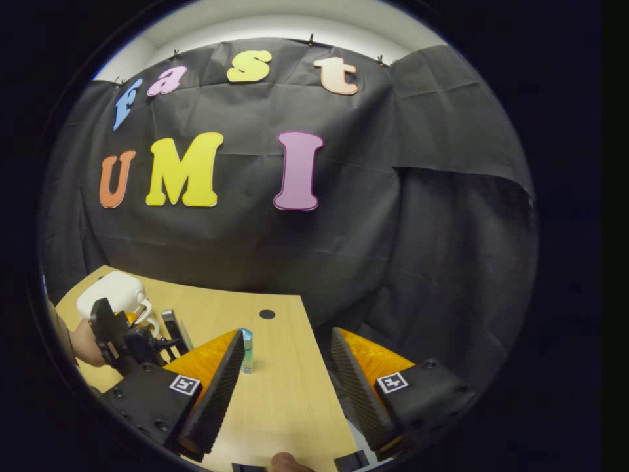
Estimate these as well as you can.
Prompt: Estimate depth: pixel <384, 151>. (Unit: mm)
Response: 785

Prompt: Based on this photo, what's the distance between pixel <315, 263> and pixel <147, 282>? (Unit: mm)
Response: 717

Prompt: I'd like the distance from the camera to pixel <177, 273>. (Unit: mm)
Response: 693

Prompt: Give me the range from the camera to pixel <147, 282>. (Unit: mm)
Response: 625

